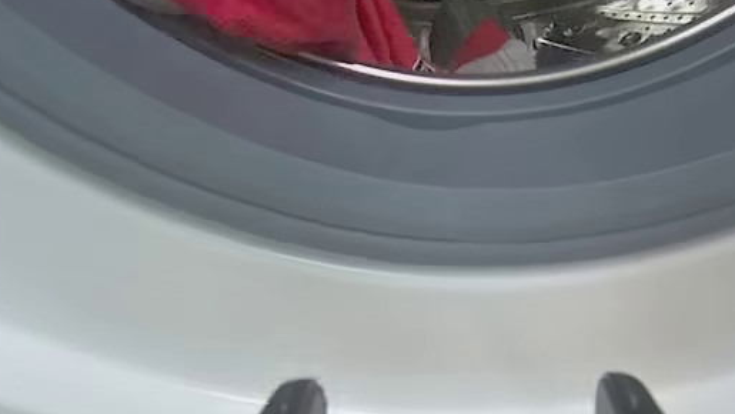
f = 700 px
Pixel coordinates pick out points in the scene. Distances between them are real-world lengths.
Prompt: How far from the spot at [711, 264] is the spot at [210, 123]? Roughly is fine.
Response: 15 cm

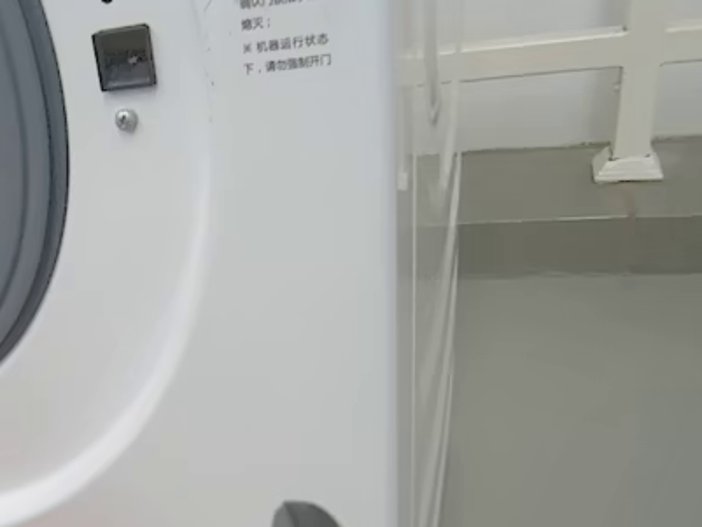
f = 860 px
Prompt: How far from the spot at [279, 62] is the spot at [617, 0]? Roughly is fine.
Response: 109 cm

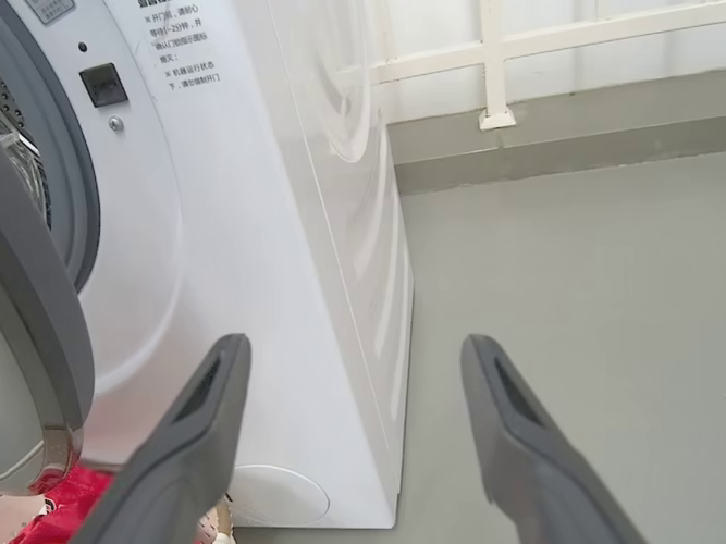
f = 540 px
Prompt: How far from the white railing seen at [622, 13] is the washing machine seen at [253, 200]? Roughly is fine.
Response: 117 cm

